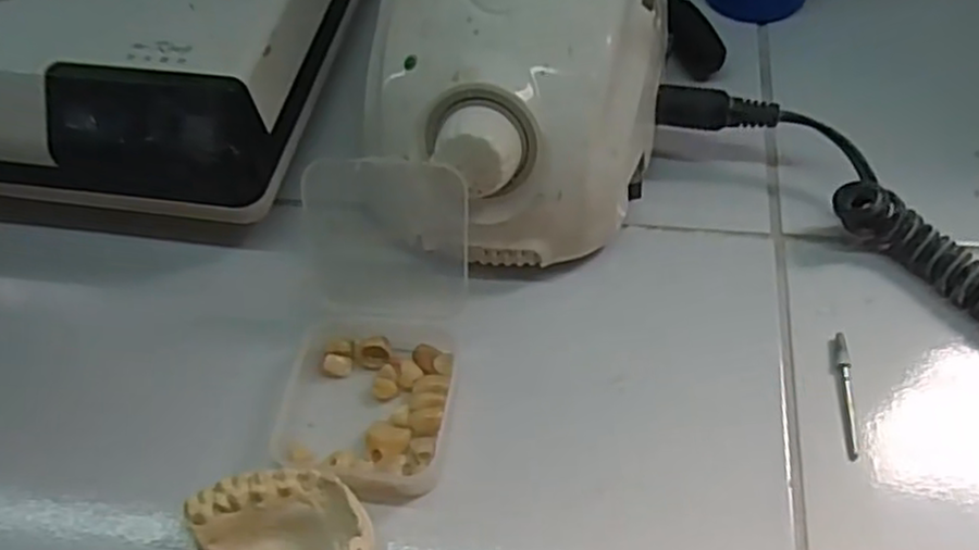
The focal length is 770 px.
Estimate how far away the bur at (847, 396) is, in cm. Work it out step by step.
Edge pixels: (837, 332), (857, 458)
Actual size: about 4.3 cm
Size in pixels = sqrt((857 - 837)^2 + (458 - 332)^2) = 128 px
Depth = focal length * actual size / size in pixels = 770 * 4.3 / 128 = 25.9 cm
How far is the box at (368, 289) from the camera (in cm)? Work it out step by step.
Edge pixels: (393, 157), (355, 489)
Actual size: about 11.4 cm
Size in pixels = sqrt((393 - 355)^2 + (489 - 157)^2) = 334 px
Depth = focal length * actual size / size in pixels = 770 * 11.4 / 334 = 26.3 cm
